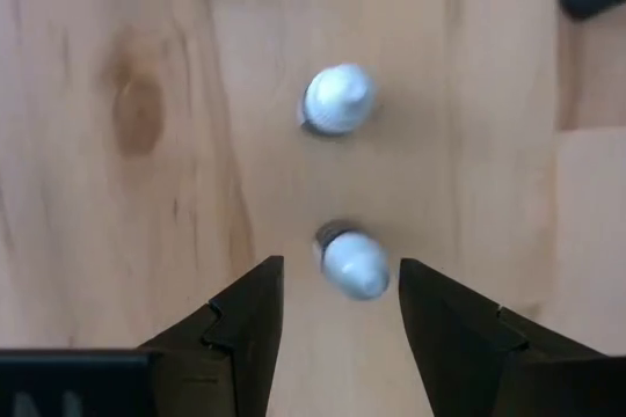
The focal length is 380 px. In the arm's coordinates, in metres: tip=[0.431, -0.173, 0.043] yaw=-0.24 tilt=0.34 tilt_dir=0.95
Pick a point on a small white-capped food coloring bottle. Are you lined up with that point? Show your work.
Small white-capped food coloring bottle: pixel (352, 261)
Going straight down, the gripper lands at: (349, 276)
Gap right in the image ≈ 0.000 m
Gap up in the image ≈ 0.006 m
Image right, in the arm's axes = (cos(yaw), sin(yaw)) = (cos(-0.24), sin(-0.24)) = (0.971, -0.238)
Image up, in the arm's axes = (-sin(yaw), cos(yaw)) = (0.238, 0.971)
Move = gap right * image right + gap up * image up = 0.000 * (0.971, -0.238) + 0.006 * (0.238, 0.971) = (0.001, 0.006) m
Goal = tip + move = (0.431, -0.173) + (0.001, 0.006) = (0.432, -0.167) m
Length of the move = sqrt(0.001^2 + 0.006^2) = 0.006 m
Lined up (within 0.02 m)? 0.006 < 0.02, so yes
